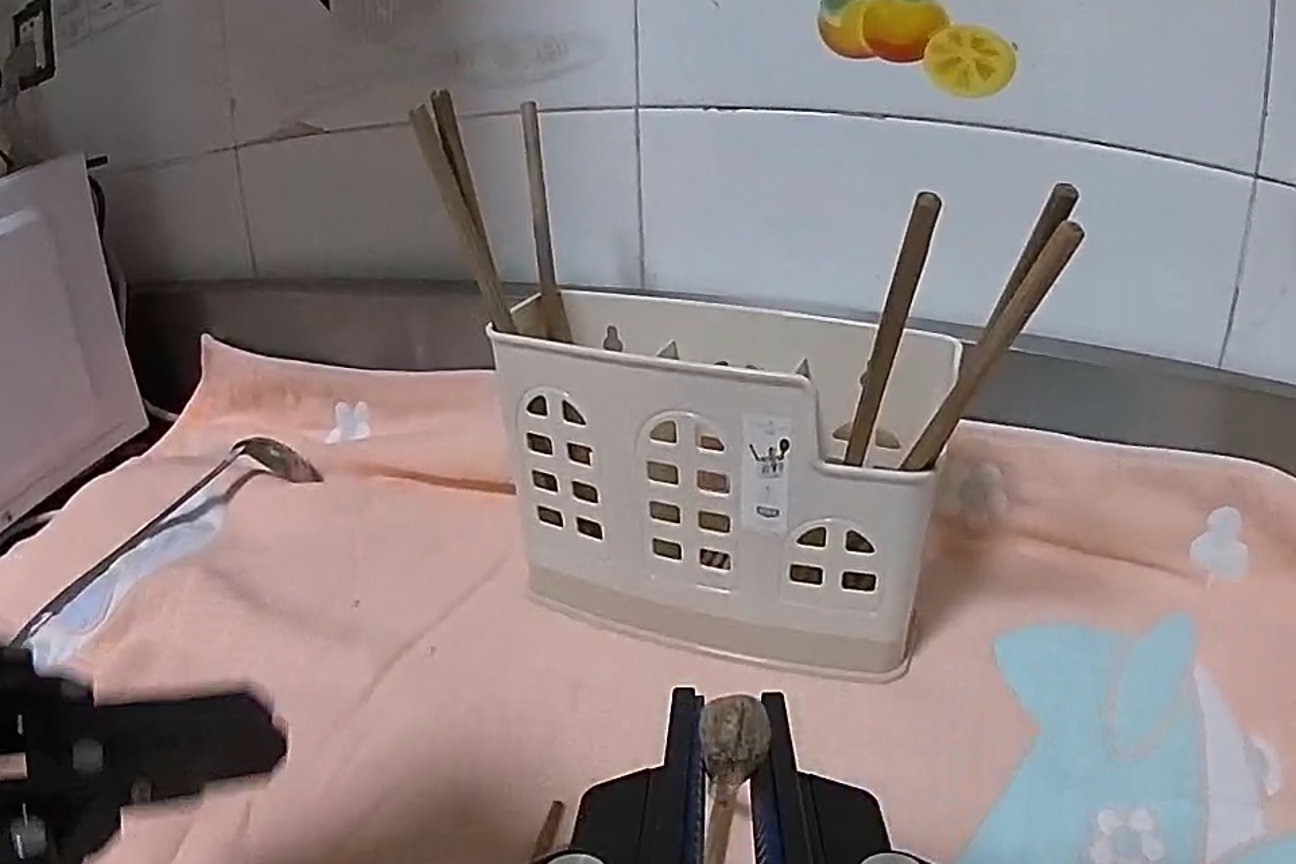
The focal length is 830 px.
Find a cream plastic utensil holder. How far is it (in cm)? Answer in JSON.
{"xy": [691, 500], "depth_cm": 34.0}
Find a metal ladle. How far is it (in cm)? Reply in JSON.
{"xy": [264, 452], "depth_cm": 48.2}
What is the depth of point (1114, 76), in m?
0.330
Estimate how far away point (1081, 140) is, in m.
0.356
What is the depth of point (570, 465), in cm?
35.8
